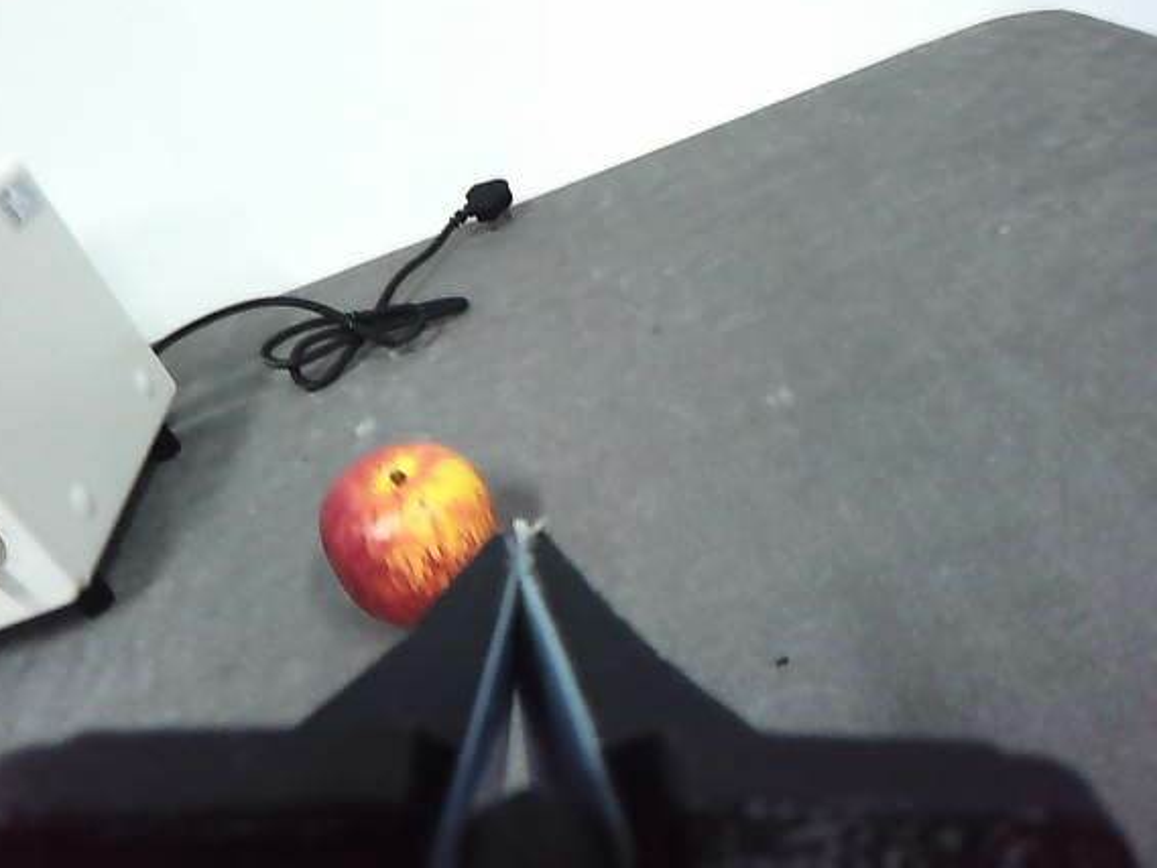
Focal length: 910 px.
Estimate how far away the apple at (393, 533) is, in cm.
37.4
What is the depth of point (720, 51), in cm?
71.7
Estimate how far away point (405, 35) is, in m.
0.697
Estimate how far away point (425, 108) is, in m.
0.728
